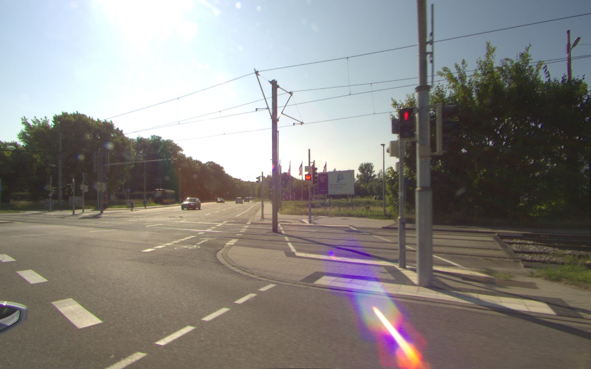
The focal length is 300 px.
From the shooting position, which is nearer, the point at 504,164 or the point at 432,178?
the point at 432,178

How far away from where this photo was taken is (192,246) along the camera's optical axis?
10023mm

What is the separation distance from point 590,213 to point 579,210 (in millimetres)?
630

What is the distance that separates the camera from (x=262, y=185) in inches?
930

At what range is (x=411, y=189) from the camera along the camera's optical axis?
24.3 metres

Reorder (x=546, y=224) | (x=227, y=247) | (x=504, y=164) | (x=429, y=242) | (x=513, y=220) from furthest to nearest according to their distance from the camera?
(x=504, y=164) → (x=513, y=220) → (x=546, y=224) → (x=227, y=247) → (x=429, y=242)

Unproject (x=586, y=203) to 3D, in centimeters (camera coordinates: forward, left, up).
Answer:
(1722, -1656, -72)

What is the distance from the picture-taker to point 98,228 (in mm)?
16823

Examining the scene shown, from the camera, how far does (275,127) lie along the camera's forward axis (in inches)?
588

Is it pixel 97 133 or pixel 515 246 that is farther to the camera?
pixel 97 133

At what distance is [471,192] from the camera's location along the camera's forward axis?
65.5 feet

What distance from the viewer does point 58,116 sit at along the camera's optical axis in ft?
211

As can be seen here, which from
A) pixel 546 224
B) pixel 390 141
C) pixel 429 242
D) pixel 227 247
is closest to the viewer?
pixel 429 242

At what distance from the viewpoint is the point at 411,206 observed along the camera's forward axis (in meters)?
21.8

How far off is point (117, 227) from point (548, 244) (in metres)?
20.4

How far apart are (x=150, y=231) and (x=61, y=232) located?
3760 millimetres

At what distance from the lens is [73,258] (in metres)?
7.81

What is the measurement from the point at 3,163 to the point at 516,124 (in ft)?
258

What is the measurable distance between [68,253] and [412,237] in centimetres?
1219

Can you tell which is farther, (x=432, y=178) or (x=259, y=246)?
(x=259, y=246)

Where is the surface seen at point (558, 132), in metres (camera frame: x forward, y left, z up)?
(17.27, -15.01, 3.20)

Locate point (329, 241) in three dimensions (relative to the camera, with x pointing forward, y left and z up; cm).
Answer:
(1167, -129, -190)

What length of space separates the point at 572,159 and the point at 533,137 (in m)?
3.20
